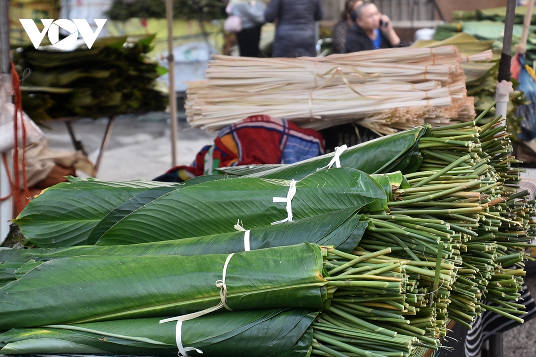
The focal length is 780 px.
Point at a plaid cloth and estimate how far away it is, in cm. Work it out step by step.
Pixel: (252, 147)
Edge pixels: (154, 179), (318, 133)
Apparent span = √((318 - 154)² + (179 - 133)²) = 170 px
True span ≈ 38.4 cm
Depth = focal length · true span / apparent span = 780 · 38.4 / 170 = 176.2 cm
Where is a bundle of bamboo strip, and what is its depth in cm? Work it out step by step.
Pixel: (337, 90)
Edge pixels: (187, 93), (489, 58)
Apparent span = √((489 - 187)² + (93 - 58)²) = 304 px
True span ≈ 68.4 cm
Depth = focal length · true span / apparent span = 780 · 68.4 / 304 = 175.5 cm
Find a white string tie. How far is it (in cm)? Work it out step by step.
Pixel: (209, 309)
Edge pixels: (160, 322), (233, 254)
Apparent span = √((233 - 160)² + (322 - 254)²) = 100 px
True span ≈ 14.2 cm
Depth = focal length · true span / apparent span = 780 · 14.2 / 100 = 110.8 cm
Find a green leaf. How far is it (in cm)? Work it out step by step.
Pixel: (242, 206)
Edge pixels: (101, 223), (379, 185)
Apparent span = √((379 - 101)² + (223 - 185)²) = 281 px
True span ≈ 44.4 cm
Depth = focal length · true span / apparent span = 780 · 44.4 / 281 = 123.2 cm
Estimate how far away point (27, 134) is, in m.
1.690
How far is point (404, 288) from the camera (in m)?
1.079
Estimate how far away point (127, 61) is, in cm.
255.9
